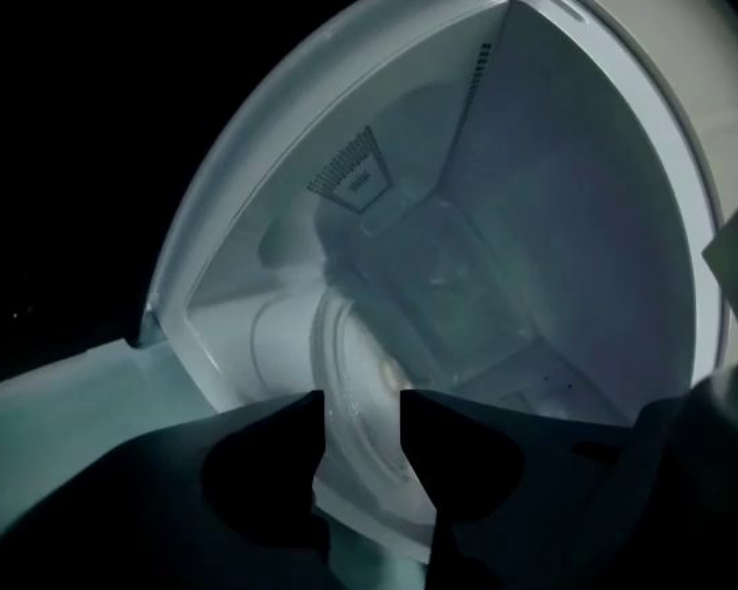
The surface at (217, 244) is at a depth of 2.4 inches.
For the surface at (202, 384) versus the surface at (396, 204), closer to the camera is the surface at (202, 384).
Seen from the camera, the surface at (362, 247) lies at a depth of 11.7 inches.
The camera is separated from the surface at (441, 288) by 12.0 inches.
